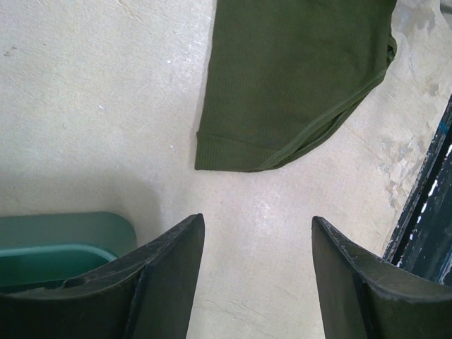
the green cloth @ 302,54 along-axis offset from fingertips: 16.2 cm.
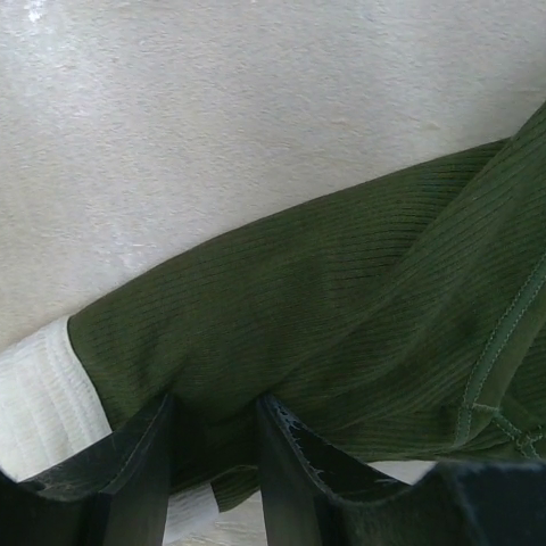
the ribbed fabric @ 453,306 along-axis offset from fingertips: 0.8 cm.
